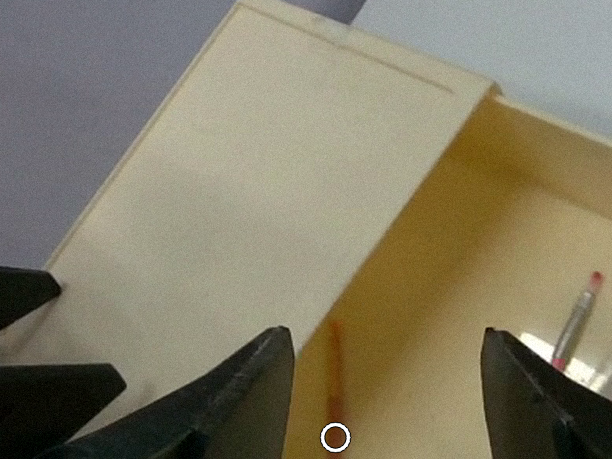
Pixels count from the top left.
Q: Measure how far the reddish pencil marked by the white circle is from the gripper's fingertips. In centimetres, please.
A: ~14.2 cm
